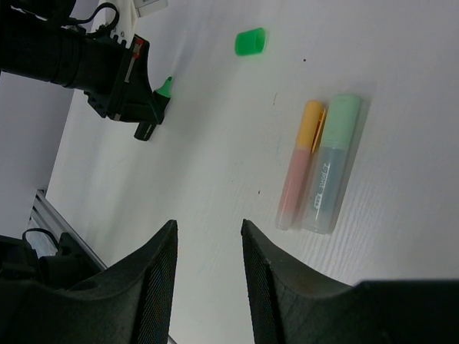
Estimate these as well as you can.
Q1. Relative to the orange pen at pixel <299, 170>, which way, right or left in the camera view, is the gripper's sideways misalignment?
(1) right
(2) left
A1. (2) left

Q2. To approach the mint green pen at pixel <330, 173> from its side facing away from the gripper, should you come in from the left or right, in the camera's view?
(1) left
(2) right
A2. (2) right

